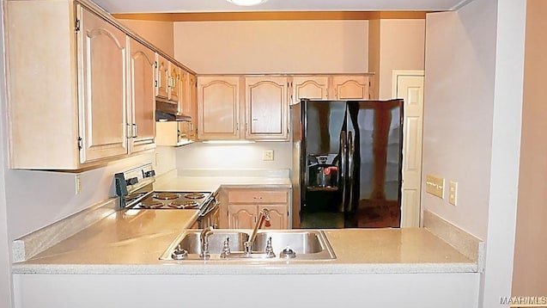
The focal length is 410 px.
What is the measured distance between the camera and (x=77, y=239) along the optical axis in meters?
2.12

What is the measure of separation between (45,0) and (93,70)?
0.32 m

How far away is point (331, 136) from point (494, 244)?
6.03 feet

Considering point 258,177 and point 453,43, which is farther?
point 258,177

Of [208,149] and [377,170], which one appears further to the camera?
[208,149]

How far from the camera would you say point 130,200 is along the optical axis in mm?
3116

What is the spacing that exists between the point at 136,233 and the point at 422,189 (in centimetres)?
168

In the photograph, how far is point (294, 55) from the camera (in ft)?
15.8

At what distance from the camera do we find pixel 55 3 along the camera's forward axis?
1.59m

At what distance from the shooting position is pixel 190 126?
420 cm

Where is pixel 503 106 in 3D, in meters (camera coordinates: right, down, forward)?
(0.94, -0.20, 1.67)

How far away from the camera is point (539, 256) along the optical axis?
3067mm

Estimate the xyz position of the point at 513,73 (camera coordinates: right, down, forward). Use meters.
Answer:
(0.97, -0.33, 1.65)

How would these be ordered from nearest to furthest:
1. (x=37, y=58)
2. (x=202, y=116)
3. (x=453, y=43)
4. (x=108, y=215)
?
(x=37, y=58)
(x=453, y=43)
(x=108, y=215)
(x=202, y=116)

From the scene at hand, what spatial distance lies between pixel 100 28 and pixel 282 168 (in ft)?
10.7

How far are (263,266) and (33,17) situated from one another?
1.37 metres

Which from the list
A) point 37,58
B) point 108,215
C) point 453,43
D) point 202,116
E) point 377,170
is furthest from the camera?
point 202,116

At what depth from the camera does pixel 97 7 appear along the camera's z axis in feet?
5.95

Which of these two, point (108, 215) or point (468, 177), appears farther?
point (108, 215)

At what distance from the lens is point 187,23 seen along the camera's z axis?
4858mm

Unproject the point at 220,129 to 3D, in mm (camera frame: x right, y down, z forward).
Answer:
(-596, -274, 4546)

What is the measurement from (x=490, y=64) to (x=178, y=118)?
2.37 m

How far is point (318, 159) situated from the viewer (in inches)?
137
